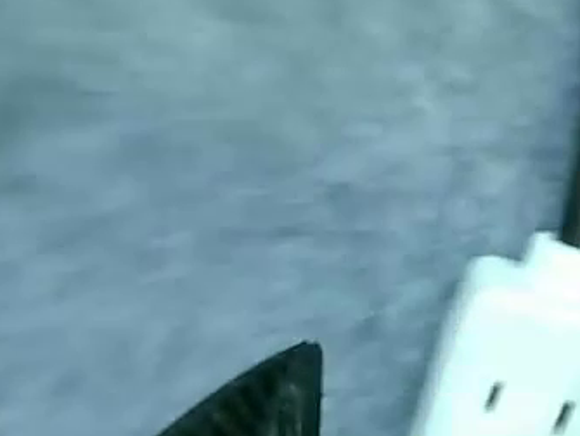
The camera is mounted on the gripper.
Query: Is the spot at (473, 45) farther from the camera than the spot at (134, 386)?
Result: no
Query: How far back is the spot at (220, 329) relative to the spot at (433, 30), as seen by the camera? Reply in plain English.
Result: 0.030 meters farther.
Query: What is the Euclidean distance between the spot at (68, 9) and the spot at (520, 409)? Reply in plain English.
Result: I'd say 0.100 meters.
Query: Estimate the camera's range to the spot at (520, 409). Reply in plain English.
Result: 0.126 meters.
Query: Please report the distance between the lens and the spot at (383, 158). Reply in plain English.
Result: Roughly 0.135 meters from the viewpoint.
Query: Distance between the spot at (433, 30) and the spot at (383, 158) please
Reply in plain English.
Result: About 0.023 meters.
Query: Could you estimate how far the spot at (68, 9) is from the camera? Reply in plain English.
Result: I'd say 0.135 meters.
